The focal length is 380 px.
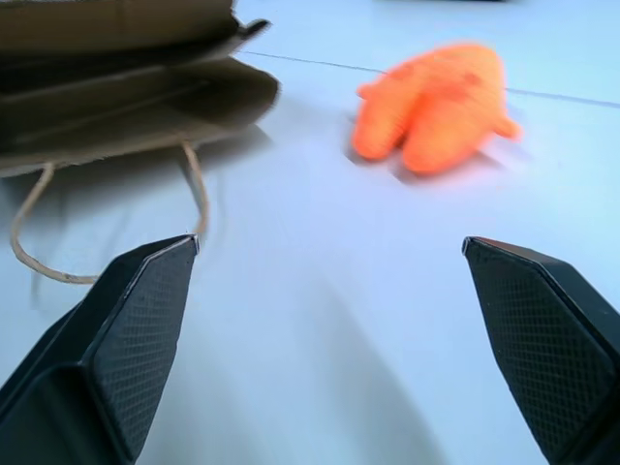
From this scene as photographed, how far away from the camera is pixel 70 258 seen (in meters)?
0.186

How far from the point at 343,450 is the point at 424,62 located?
21.3cm

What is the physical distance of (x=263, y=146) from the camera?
26.5 centimetres

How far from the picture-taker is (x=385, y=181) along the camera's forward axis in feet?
0.760

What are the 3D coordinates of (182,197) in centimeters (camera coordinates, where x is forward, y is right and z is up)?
(21.8, -7.0, 2.0)

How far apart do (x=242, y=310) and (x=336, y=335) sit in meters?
0.042

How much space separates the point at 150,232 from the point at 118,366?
14.7cm

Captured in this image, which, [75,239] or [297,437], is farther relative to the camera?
[75,239]

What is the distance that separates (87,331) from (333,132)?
23.6 centimetres

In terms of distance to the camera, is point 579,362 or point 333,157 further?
point 333,157

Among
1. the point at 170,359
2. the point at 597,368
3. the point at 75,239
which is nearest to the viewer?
the point at 597,368

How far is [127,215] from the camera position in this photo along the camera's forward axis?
0.208m

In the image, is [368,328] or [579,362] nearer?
[579,362]

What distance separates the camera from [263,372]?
0.142 metres

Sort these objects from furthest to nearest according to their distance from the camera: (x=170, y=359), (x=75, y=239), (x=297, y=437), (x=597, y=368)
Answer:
(x=75, y=239)
(x=297, y=437)
(x=170, y=359)
(x=597, y=368)

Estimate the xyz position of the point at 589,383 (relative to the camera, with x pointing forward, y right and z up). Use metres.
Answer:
(0.058, 0.044, -0.023)

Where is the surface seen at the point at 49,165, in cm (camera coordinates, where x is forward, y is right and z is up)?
(19.4, -13.1, 3.4)

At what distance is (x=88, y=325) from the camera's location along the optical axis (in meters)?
0.059

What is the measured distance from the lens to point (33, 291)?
16.9 centimetres

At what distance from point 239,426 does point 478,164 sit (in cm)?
20.2

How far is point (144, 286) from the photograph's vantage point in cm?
7.0

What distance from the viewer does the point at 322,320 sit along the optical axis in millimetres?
158
